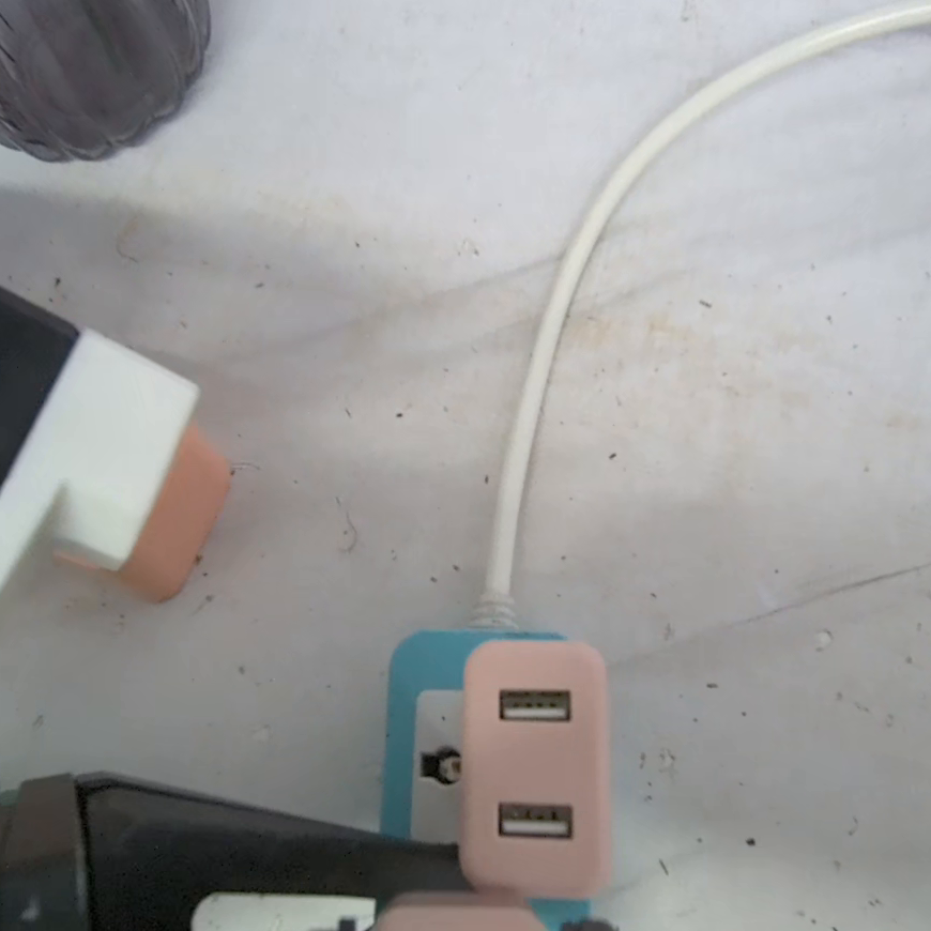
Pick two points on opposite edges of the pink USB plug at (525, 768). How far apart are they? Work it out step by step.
Actual size: about 2.5 cm
Opposite edges: (461, 767), (608, 770)
Size in the image = sqrt((608 - 461)^2 + (770 - 767)^2) = 147 px
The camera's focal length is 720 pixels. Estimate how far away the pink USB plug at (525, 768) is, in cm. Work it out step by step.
Distance from the camera = focal length * actual size / size in the image = 720 * 2.5 / 147 = 12.2 cm
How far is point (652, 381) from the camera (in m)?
0.226
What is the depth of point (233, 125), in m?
0.272
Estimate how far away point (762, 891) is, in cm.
18.3
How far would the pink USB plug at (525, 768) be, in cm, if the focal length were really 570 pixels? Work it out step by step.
Distance from the camera = focal length * actual size / size in the image = 570 * 2.5 / 147 = 9.7 cm
